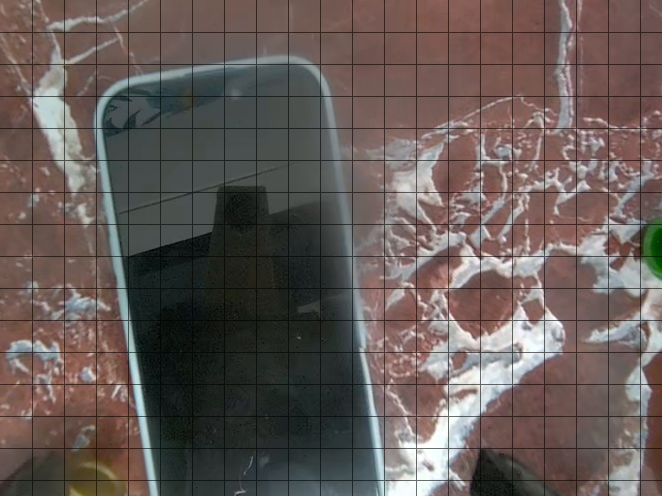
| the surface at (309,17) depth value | 14.9 cm |
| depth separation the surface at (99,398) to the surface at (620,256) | 3.8 cm |
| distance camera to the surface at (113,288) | 13.9 cm |
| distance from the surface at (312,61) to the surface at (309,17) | 1.4 cm |
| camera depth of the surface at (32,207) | 13.3 cm |
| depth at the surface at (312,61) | 15.0 cm |
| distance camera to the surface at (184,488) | 14.1 cm |
